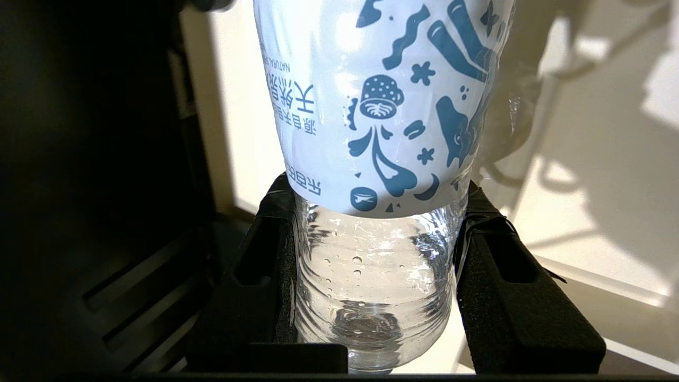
How far away does the point at (x=227, y=136) sit from the point where this was shot? Reply in plain English. -> Approximately 0.322 m.
How far is the point at (x=622, y=106) from where the picture was taken? Reply in plain English. -> The camera is 0.182 m from the point at (x=622, y=106).
Give me the depth of the point at (x=524, y=77). Reply in plain English. -> Around 0.201 m.
Estimate the distance from the camera to the point at (x=506, y=99). Reply in plain English. -> I'd say 0.211 m.
Tell me the distance from the viewpoint to the point at (x=523, y=138). Reply in plain English. -> About 0.219 m from the camera.
Need depth of the point at (x=521, y=141) from the camera. Reply in plain English. -> 0.221 m, roughly.
distance camera the point at (x=540, y=80)
Reply in plain English. -> It's about 0.199 m away.
